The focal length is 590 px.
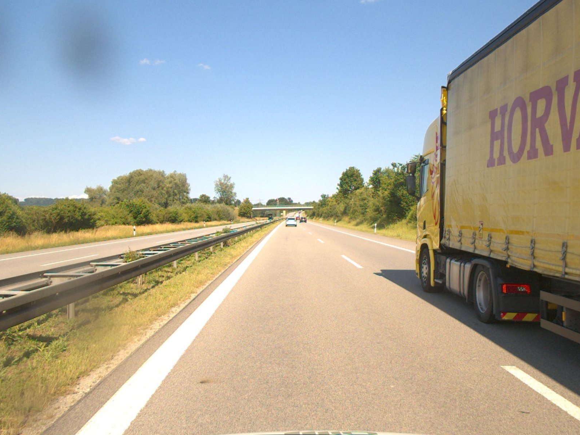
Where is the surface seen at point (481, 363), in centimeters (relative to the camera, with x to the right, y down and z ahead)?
(202, 147, 614)

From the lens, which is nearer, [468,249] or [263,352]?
[263,352]

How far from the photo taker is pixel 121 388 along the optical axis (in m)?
5.17

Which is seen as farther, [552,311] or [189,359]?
[552,311]

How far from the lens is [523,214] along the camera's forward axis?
24.1ft

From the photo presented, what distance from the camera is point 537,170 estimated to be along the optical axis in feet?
22.9

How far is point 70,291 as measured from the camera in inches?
294

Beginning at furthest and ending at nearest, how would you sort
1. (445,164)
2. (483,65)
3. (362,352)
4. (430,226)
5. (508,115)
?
(430,226), (445,164), (483,65), (508,115), (362,352)

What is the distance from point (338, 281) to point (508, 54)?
23.7 ft

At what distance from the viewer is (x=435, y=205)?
38.2ft

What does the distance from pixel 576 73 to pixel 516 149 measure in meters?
1.64

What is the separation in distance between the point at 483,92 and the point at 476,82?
484mm

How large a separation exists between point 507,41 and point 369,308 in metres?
4.47

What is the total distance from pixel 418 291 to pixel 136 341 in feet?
22.2

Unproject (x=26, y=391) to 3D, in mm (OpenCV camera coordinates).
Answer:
(-2222, 1399, 4979)

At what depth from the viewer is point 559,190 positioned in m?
6.34

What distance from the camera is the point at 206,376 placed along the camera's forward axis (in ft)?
18.7

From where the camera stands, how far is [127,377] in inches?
218

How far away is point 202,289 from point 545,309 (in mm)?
7352

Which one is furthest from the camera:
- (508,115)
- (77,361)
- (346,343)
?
(508,115)

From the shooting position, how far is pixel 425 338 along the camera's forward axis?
7.47 metres

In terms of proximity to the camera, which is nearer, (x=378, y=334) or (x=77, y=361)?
(x=77, y=361)

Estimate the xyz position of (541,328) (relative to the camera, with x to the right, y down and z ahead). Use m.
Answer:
(2.98, 1.25, 6.90)
